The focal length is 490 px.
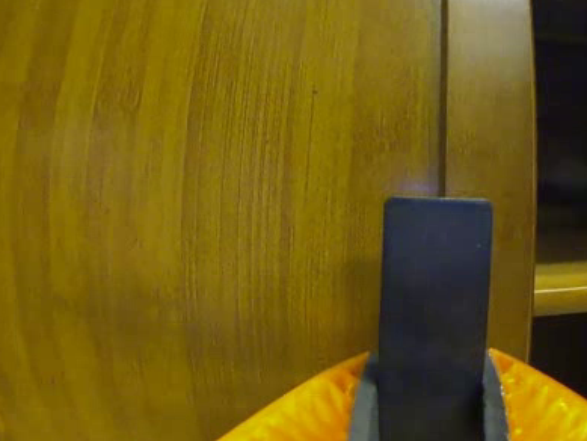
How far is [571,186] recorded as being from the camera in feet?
1.618

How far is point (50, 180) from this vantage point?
0.548 ft

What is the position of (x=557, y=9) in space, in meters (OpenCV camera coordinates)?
(0.230, -0.209, 0.342)

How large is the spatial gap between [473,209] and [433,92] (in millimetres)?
60

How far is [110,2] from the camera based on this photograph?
158 millimetres

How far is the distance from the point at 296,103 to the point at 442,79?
50 mm

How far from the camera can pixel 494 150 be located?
0.482 ft

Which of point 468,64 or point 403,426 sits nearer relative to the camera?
point 403,426

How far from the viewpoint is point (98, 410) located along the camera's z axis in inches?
6.69

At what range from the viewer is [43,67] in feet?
0.537

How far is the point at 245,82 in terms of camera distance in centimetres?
15.6

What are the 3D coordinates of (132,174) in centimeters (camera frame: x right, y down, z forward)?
(-5.8, -1.6, 16.4)

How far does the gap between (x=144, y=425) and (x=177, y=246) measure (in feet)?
0.276

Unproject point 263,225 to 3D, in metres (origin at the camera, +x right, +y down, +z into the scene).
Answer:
(-0.010, 0.002, 0.159)

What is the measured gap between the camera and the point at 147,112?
0.528 ft

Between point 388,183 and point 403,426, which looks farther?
point 388,183

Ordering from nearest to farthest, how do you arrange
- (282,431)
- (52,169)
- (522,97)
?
1. (282,431)
2. (522,97)
3. (52,169)

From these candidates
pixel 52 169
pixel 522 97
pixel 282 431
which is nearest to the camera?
pixel 282 431

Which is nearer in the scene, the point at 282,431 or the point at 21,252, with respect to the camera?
the point at 282,431

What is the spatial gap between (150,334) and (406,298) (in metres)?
0.098

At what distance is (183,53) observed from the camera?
157 mm

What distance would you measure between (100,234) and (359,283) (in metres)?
0.093

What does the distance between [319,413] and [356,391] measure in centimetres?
1.2
